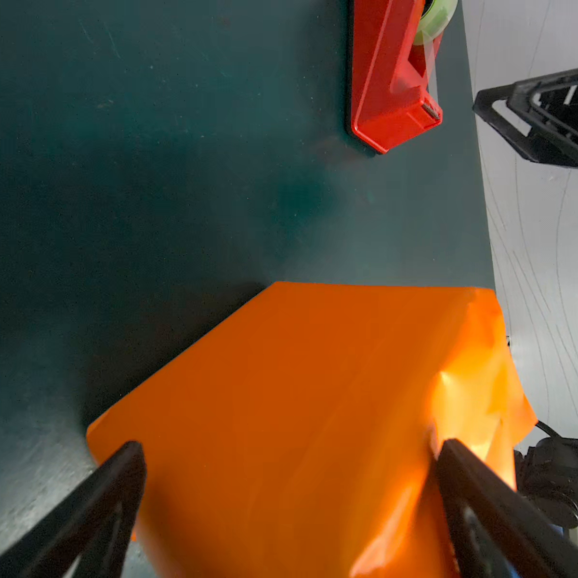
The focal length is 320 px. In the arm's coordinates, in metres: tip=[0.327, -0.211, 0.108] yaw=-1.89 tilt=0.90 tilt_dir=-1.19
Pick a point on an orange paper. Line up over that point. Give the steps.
Orange paper: at (292, 424)
Going straight down, the gripper lands at: (289, 465)
Gap right in the picture: about 0.007 m
Gap up in the picture: about 0.009 m
Picture right, in the arm's axes = (cos(yaw), sin(yaw)) = (cos(-1.89), sin(-1.89)) = (-0.314, -0.949)
Picture up, in the arm's axes = (-sin(yaw), cos(yaw)) = (0.949, -0.314)
Move = gap right * picture right + gap up * picture up = 0.007 * (-0.314, -0.949) + 0.009 * (0.949, -0.314) = (0.006, -0.009) m
New position = tip + move = (0.327, -0.211) + (0.006, -0.009) = (0.333, -0.220) m
Length of the move = sqrt(0.006^2 + (-0.009)^2) = 0.011 m
Already lined up (within 0.02 m)? 0.011 < 0.02, so yes
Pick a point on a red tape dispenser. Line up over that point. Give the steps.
Red tape dispenser: at (398, 29)
Going straight down, the gripper lands at: (289, 465)
Gap right in the picture: about 0.173 m
Gap up in the picture: about 0.255 m
Picture right, in the arm's axes = (cos(yaw), sin(yaw)) = (cos(-1.89), sin(-1.89)) = (-0.314, -0.949)
Picture up, in the arm's axes = (-sin(yaw), cos(yaw)) = (0.949, -0.314)
Move = gap right * picture right + gap up * picture up = 0.173 * (-0.314, -0.949) + 0.255 * (0.949, -0.314) = (0.188, -0.244) m
New position = tip + move = (0.327, -0.211) + (0.188, -0.244) = (0.515, -0.455) m
Length of the move = sqrt(0.188^2 + (-0.244)^2) = 0.308 m
Already lined up (within 0.02 m)? 0.308 >= 0.02, so no
